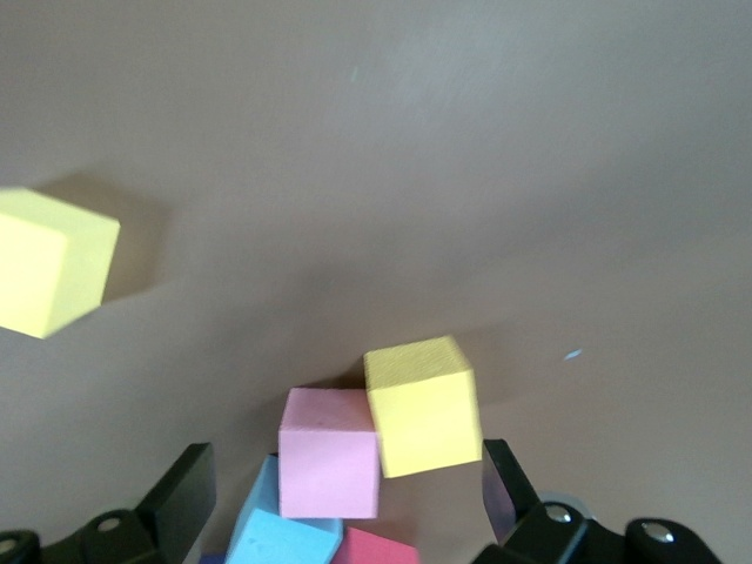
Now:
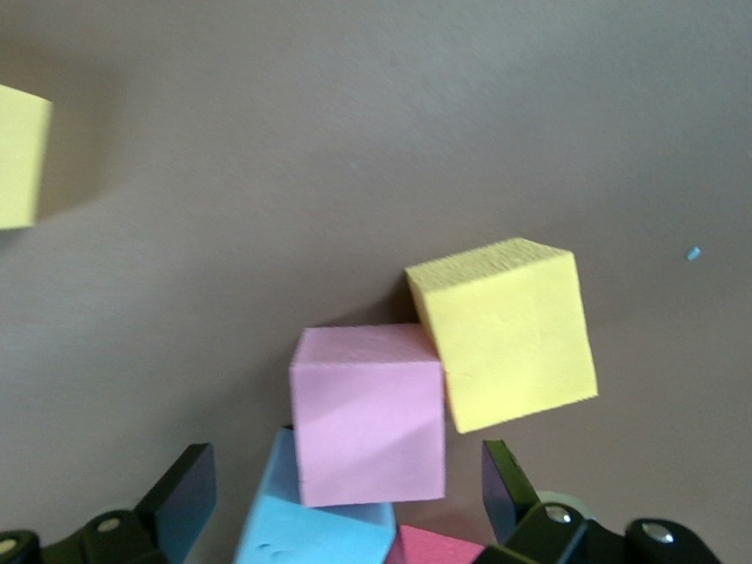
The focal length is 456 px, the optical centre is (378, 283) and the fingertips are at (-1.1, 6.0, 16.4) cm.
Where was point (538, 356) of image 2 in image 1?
[442, 434]
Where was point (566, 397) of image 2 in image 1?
[459, 461]
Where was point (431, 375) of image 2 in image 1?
[370, 441]
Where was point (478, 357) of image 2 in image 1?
[403, 432]
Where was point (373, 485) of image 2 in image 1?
[328, 507]
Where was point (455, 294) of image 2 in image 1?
[390, 391]
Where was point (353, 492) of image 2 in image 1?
[314, 510]
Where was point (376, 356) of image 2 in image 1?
[336, 423]
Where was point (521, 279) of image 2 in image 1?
[435, 384]
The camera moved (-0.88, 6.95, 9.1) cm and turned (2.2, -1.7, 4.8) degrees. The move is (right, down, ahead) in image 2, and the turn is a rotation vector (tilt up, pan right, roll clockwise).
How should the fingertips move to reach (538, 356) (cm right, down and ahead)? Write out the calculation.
Match in image 1: (442, 434)
Lens distortion: small
With the camera's turn undone = (442, 434) rotated by (-2.2, 1.7, -4.8) degrees = (470, 448)
Parallax in y = 448 − 356 = 92 px
Pixels from centre = 448 − 283 = 165 px
Depth = (focal length × move down − pixels from centre × move ahead) ÷ parallax = (456 × 6.95 − 165 × 9.1) ÷ 92 = (3169.2 − 1501.5) ÷ 92 = 1667.7 ÷ 92 = 18.1 cm
Right of the camera = (x − centre x) × depth ÷ focal length = (538 − 378) × 18.1 ÷ 456 = 6.4 cm
Down from the camera = (y − centre y) × depth ÷ focal length = (356 − 283) × 18.1 ÷ 456 = 2.9 cm
From the fingertips = (right, down, depth) − fingertips = (6.4, 2.9, 18.1) − (-1.1, 6.0, 16.4) = (7.5, -3.1, 1.7) cm
Between the fingers? no
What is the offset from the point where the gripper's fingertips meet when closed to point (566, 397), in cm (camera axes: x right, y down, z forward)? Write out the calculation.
Match in image 1: (459, 461)
Lens distortion: small
With the camera's turn undone = (459, 461) rotated by (-2.2, 1.7, -4.8) degrees = (490, 474)
Parallax in y = 474 − 397 = 77 px
Pixels from centre = 474 − 283 = 191 px
Depth = (focal length × move down − pixels from centre × move ahead) ÷ parallax = (456 × 6.95 − 191 × 9.1) ÷ 77 = (3169.2 − 1738.1) ÷ 77 = 1431.1 ÷ 77 = 18.6 cm
Right of the camera = (x − centre x) × depth ÷ focal length = (566 − 378) × 18.6 ÷ 456 = 7.7 cm
Down from the camera = (y − centre y) × depth ÷ focal length = (397 − 283) × 18.6 ÷ 456 = 4.7 cm
From the fingertips = (right, down, depth) − fingertips = (7.7, 4.7, 18.6) − (-1.1, 6.0, 16.4) = (8.8, -1.3, 2.2) cm
Between the fingers? no
